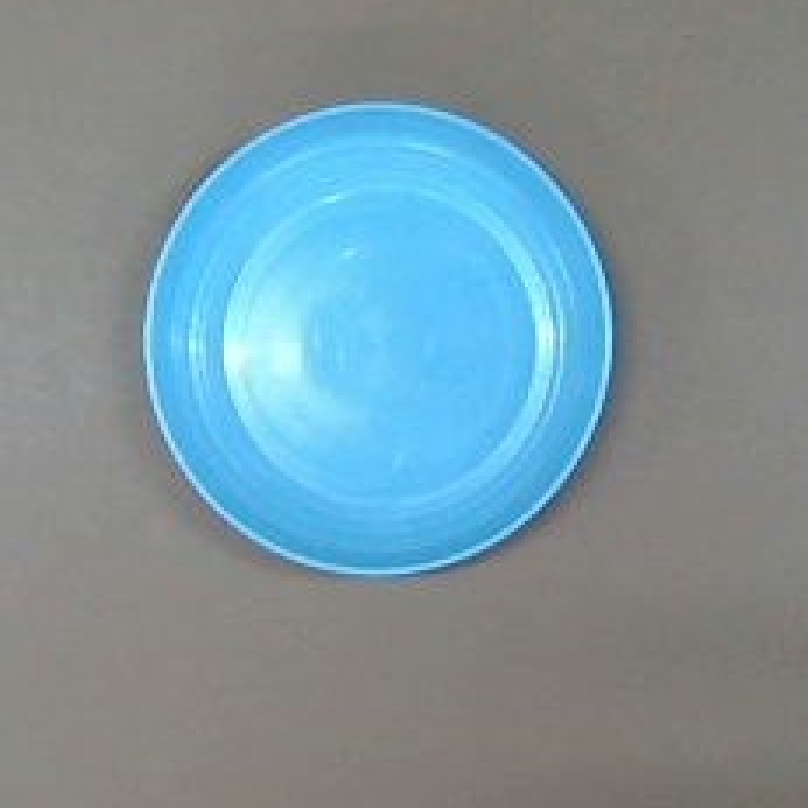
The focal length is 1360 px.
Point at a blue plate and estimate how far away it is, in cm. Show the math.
Position in the image: (379, 337)
Edges: (141, 339), (613, 339)
Size in pixels = 613 - 141 = 472 px
Real size ≈ 20.1 cm
Distance from the camera = focal length · real size / size in pixels = 1360 · 20.1 / 472 = 57.9 cm
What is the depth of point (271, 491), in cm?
59.2
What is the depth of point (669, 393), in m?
0.60
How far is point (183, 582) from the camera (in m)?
0.61
